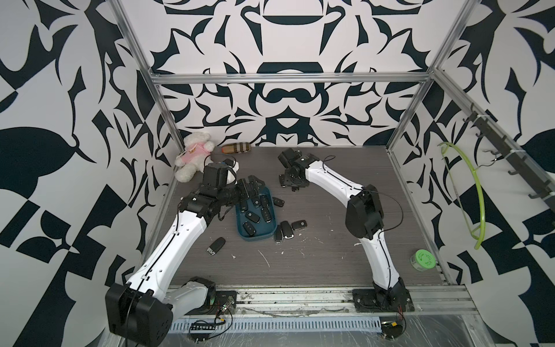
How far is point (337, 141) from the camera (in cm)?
124.0
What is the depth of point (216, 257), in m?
0.860
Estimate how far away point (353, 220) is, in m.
0.578
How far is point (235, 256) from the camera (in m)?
0.855
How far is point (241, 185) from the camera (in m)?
0.678
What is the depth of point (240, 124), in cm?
115.0
